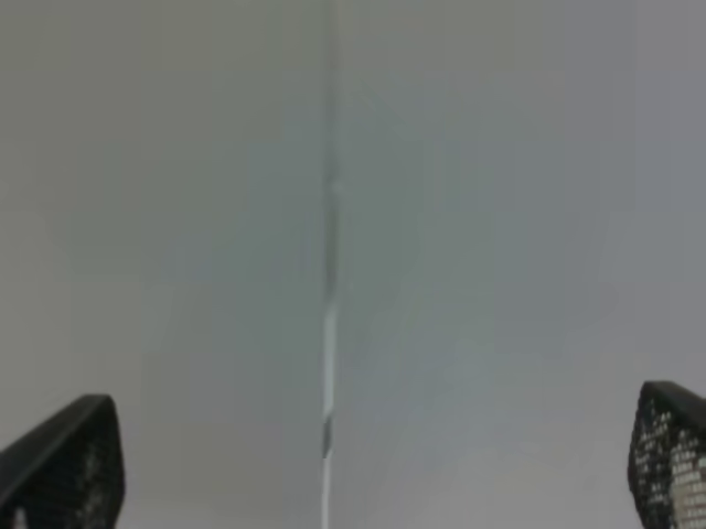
what is distance of the spot at pixel (154,352) to the camera Answer: 43.2 centimeters
What's the depth to the spot at pixel (137,126)? Answer: 39.6 centimeters
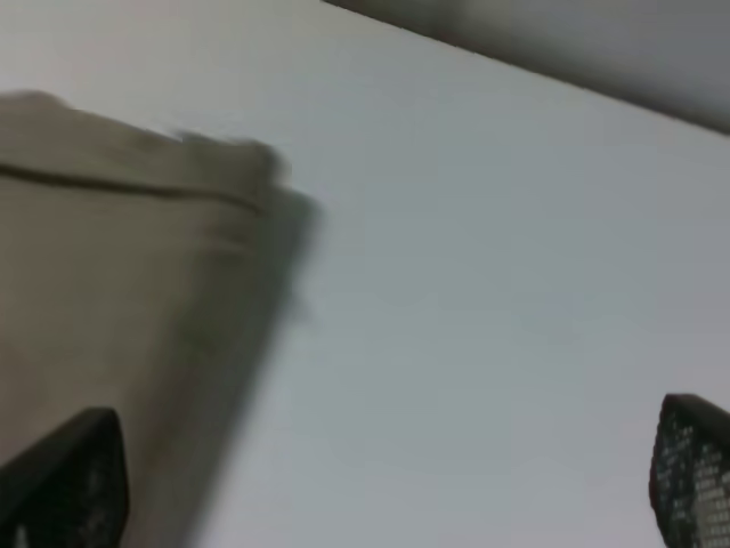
what is distance of the spot at pixel (549,465) to the camera Answer: 30.0 centimeters
What's the depth to the spot at pixel (485,54)? Answer: 38.9 centimeters
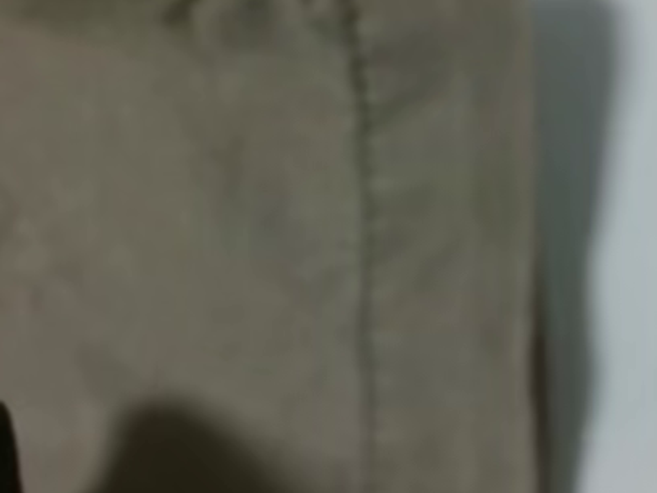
what is distance of the spot at pixel (578,161) to the camera Answer: 12.9 centimeters
What's the depth to the spot at pixel (652,139)? Answer: 12.8 centimeters
